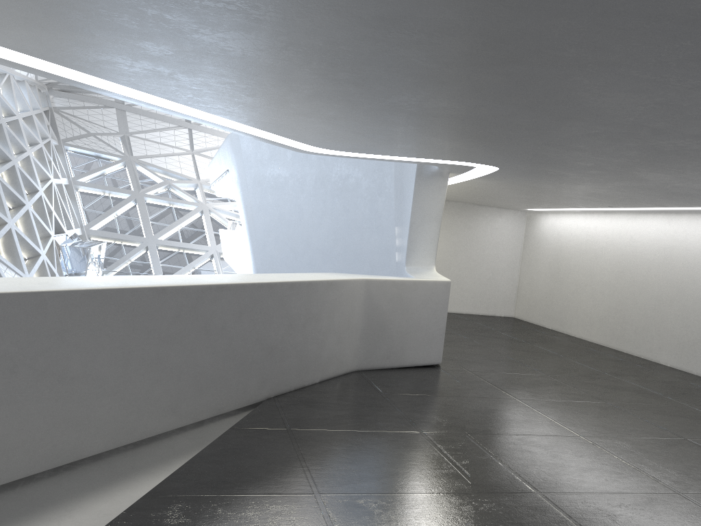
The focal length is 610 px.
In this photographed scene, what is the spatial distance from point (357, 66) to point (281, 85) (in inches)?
42.2

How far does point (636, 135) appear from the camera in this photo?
6.84 meters

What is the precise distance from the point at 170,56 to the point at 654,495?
660 centimetres

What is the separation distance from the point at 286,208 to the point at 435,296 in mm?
9700

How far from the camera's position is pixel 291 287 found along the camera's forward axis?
8.76 metres

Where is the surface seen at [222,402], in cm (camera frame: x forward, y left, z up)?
(770, 163, -177)

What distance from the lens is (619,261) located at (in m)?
17.1

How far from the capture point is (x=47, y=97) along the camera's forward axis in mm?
49010

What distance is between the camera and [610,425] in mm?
9130

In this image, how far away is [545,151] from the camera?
28.1ft

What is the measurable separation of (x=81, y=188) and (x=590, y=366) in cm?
4393

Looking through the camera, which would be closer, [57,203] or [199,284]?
[199,284]

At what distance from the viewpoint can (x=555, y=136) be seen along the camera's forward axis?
7.44 m

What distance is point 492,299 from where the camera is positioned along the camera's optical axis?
21.7 m

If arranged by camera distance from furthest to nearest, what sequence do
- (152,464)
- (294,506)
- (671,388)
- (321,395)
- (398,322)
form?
(671,388)
(398,322)
(321,395)
(152,464)
(294,506)

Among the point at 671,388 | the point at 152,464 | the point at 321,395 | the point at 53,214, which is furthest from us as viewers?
the point at 53,214

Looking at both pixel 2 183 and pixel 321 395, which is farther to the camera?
pixel 2 183

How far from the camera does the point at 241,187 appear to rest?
2284 cm

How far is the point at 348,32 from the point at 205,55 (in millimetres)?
1444

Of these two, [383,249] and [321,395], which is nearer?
[321,395]

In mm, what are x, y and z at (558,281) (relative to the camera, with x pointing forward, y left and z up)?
(19646, -6746, -609)

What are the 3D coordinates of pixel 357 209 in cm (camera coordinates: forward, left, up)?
(1766, -19, 156)

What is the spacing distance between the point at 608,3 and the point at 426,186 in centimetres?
935
